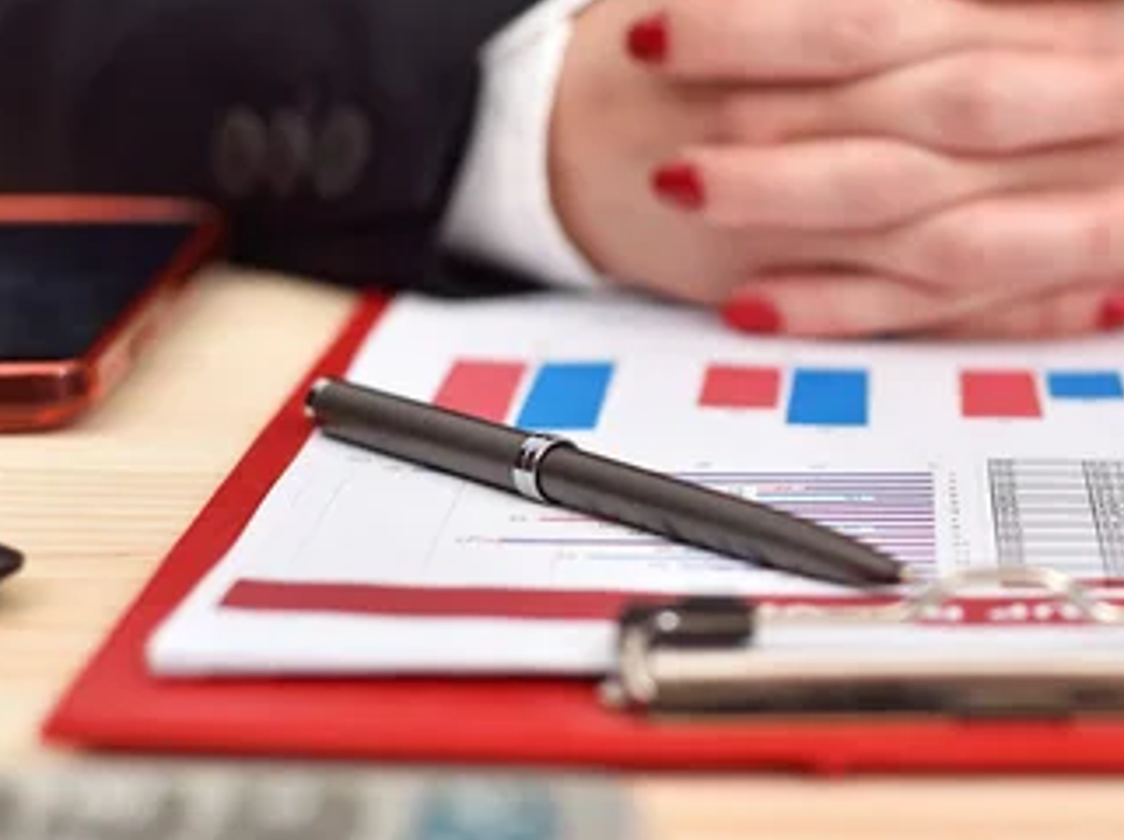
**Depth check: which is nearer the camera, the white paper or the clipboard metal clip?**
The clipboard metal clip.

